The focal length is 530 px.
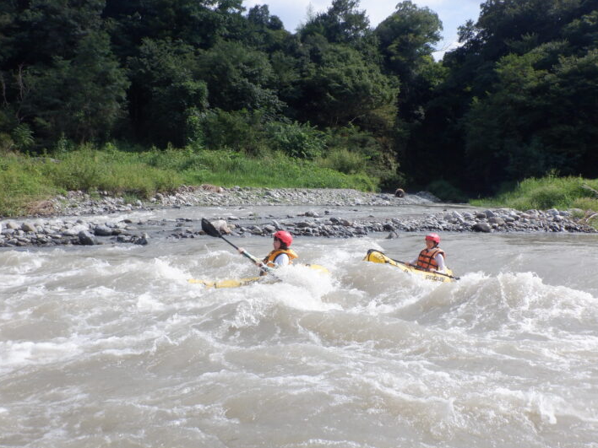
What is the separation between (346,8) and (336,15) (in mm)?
980

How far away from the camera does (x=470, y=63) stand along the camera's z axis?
31.2m

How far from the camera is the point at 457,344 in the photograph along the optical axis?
4678 millimetres

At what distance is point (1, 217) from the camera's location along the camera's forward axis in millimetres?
12425

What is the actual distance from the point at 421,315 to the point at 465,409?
7.82 feet

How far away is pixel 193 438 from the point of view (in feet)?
10.5

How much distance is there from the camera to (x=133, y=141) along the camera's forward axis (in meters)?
27.7

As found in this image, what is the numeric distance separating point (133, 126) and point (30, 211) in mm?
16556

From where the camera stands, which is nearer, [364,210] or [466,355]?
[466,355]

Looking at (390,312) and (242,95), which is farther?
(242,95)

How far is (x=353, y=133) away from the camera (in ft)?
96.8

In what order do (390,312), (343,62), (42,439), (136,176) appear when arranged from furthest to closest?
(343,62), (136,176), (390,312), (42,439)

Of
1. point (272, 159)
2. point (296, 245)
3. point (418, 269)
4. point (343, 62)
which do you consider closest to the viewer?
point (418, 269)

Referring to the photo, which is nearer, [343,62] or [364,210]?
[364,210]

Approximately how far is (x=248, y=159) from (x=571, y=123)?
14046mm

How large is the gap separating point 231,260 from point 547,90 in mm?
19836

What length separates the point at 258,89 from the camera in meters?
28.2

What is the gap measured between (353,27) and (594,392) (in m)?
36.4

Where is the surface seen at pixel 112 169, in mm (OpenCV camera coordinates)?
(-5735, -1692, 16591)

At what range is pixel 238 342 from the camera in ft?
15.9

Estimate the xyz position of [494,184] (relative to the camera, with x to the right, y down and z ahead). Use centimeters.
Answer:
(1017, -206, 2765)

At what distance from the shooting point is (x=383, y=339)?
4.84m

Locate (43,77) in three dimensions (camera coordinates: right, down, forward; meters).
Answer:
(-11.66, -6.71, 24.66)
